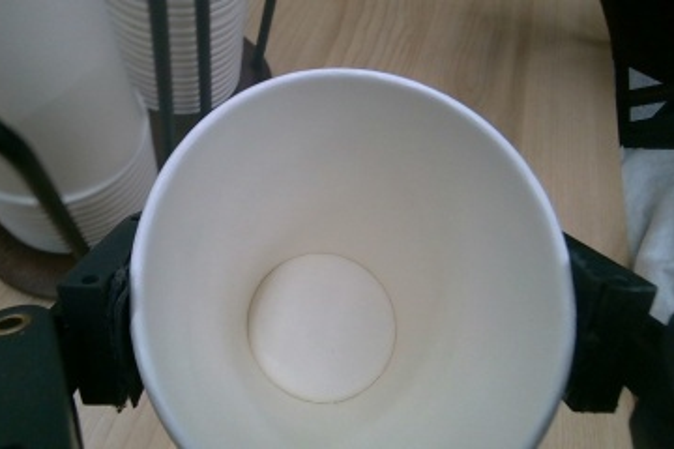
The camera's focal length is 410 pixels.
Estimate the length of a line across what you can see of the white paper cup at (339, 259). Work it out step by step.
Real size ≈ 7.5 cm
Edges: (131, 259), (566, 259)
Size in the image = 566 - 131 = 435 px
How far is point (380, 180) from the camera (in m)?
0.096
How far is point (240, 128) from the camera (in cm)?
8.0
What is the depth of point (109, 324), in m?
0.065
